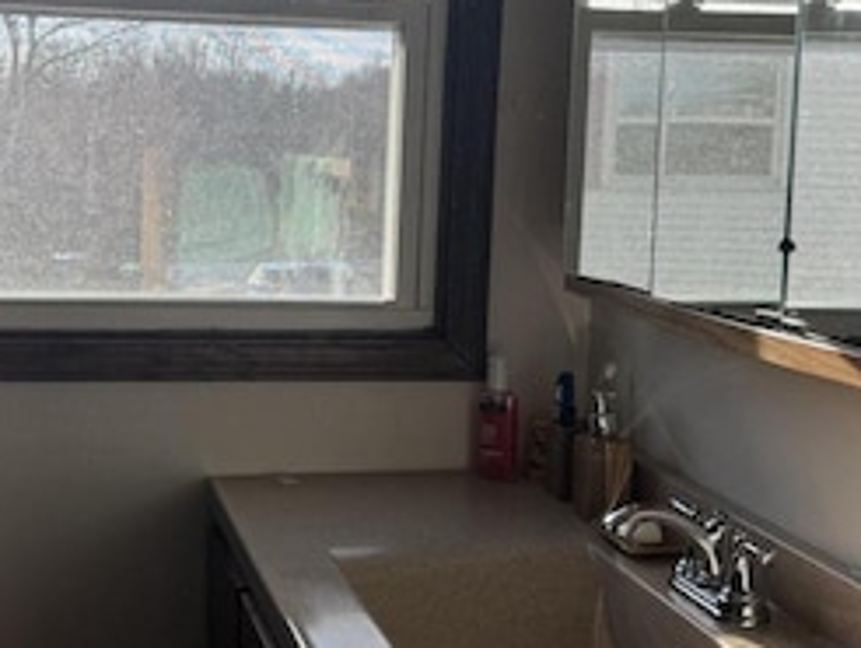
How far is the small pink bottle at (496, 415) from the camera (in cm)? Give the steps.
Endpoints: (498, 350), (498, 480)
True size ~ 19.5 cm
Size in the image = 480 - 350 = 130 px
Focal length ~ 1470 px
Depth = focal length * true size / size in the image = 1470 * 19.5 / 130 = 220.5 cm
